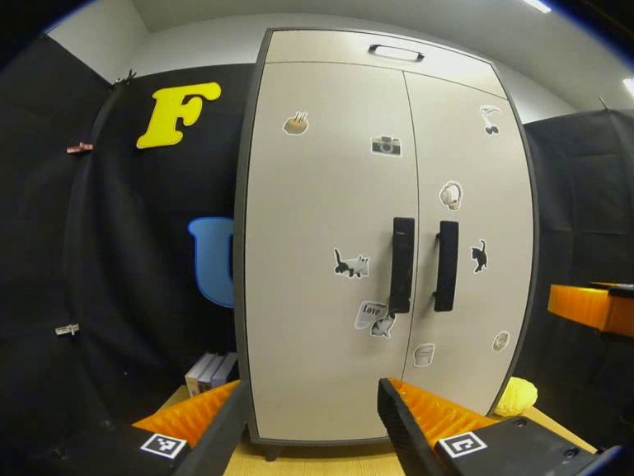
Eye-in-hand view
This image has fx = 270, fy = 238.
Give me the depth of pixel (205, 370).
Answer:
~49.0 centimetres.
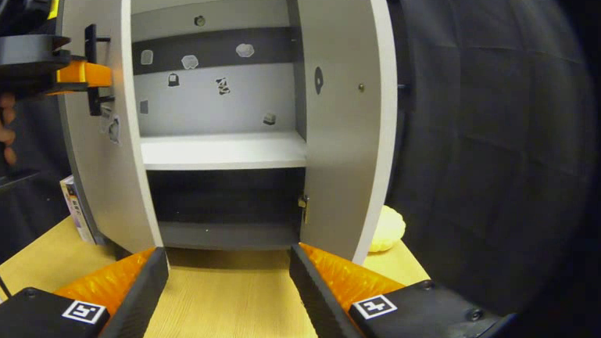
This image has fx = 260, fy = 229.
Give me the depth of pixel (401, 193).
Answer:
~109.5 centimetres.
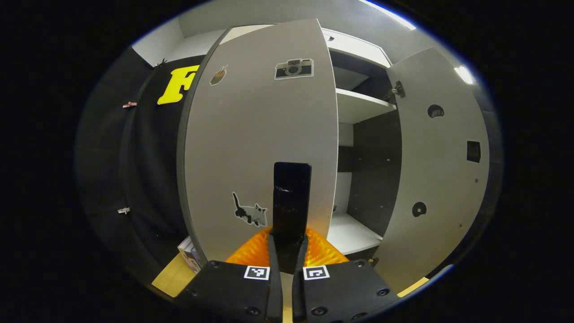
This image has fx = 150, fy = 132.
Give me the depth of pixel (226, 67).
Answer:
~14.4 centimetres.
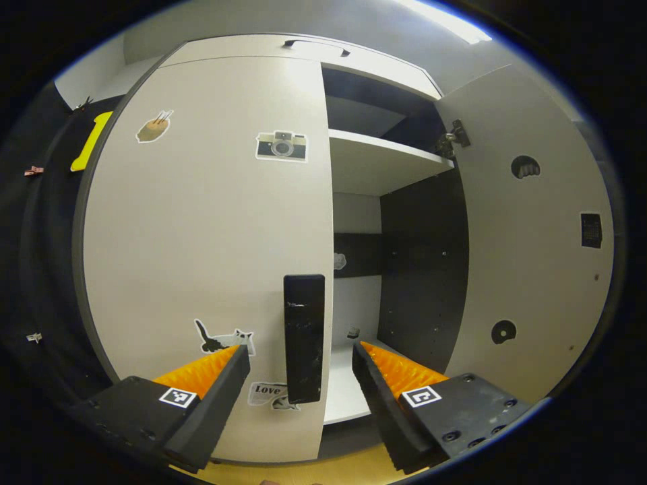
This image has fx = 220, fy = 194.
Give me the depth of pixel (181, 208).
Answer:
~15.4 centimetres.
